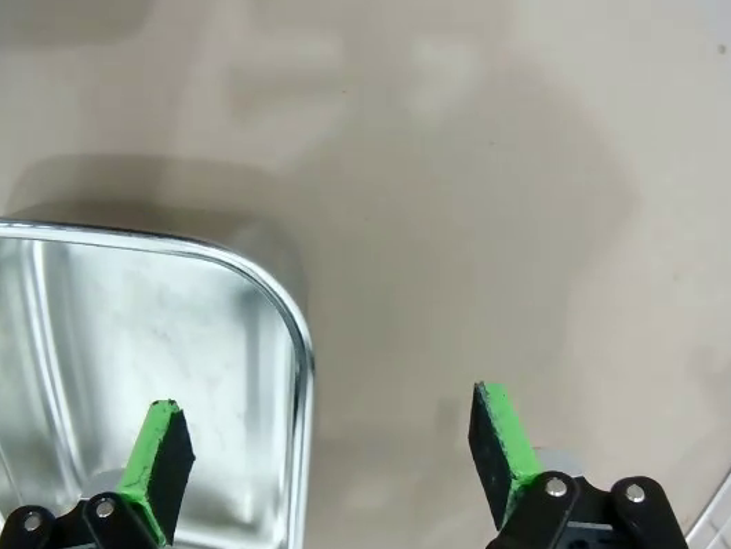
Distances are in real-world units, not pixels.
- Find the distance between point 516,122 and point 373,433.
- 11.8 centimeters.
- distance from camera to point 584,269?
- 15.5 centimeters.
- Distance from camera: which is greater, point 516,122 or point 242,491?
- Point 242,491.
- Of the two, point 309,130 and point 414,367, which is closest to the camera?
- Point 309,130.
